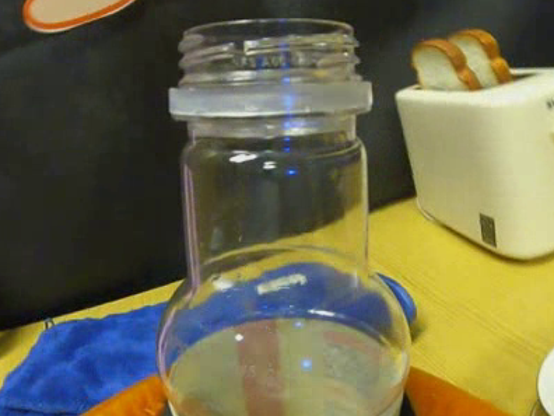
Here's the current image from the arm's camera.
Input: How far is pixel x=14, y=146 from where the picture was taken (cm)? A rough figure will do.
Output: Maybe 40 cm.
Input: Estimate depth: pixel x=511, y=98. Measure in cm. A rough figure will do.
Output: The camera is 28 cm from pixel x=511, y=98.
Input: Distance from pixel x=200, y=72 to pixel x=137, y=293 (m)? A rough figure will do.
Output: Close to 0.47 m.
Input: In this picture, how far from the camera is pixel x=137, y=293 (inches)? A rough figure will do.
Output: Looks like 19 in.
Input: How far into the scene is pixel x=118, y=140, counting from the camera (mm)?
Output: Estimated at 434 mm.
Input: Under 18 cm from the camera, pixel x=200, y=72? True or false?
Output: True
